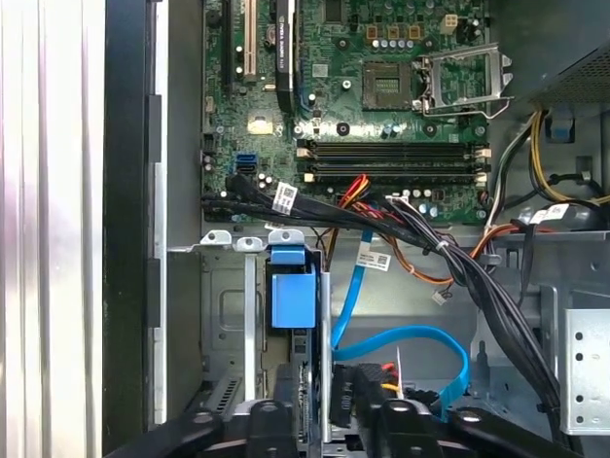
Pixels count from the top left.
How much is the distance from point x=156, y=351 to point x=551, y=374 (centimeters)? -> 21.3 cm
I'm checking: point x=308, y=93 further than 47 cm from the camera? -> no
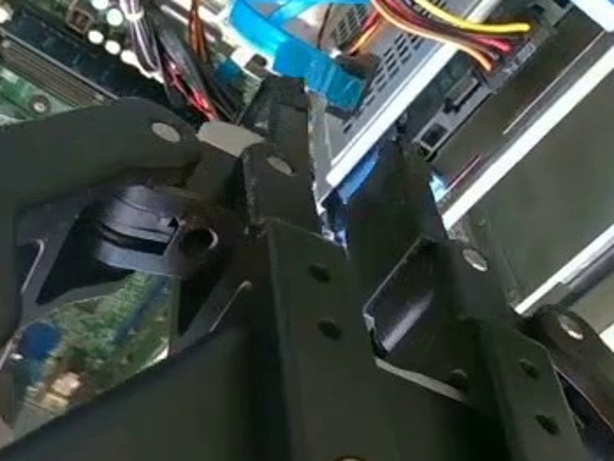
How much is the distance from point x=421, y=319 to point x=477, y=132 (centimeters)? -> 12.7 cm
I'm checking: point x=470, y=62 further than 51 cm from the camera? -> no
